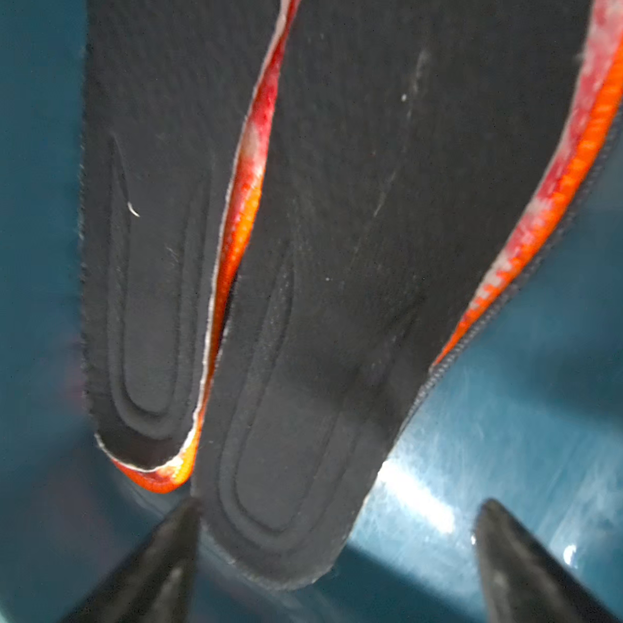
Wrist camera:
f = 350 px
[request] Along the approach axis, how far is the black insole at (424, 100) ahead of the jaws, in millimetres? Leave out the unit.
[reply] 43
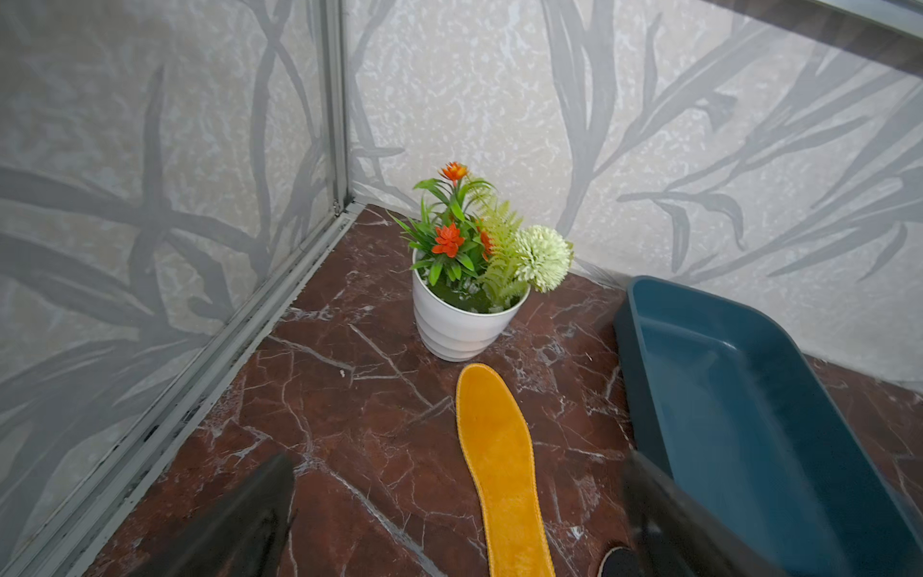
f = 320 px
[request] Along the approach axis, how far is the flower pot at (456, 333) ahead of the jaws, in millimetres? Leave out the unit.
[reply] 209
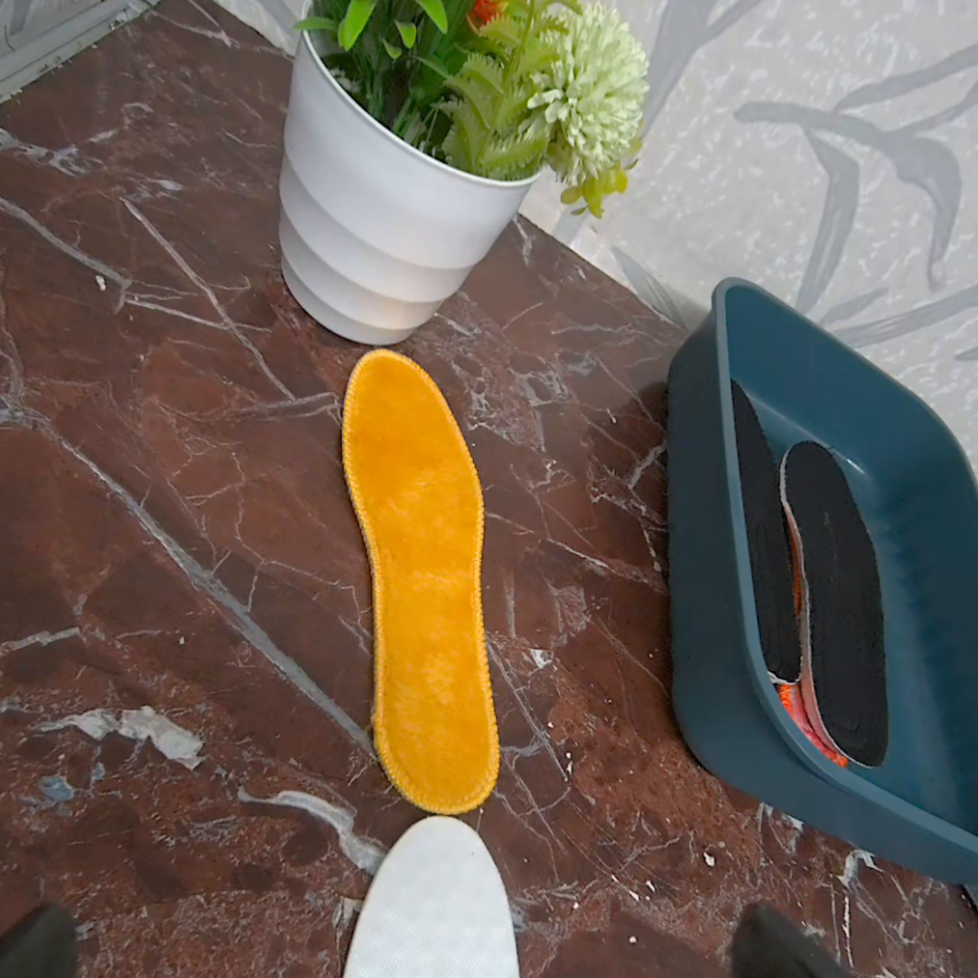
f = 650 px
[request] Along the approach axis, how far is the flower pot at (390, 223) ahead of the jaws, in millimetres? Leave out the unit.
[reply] 272
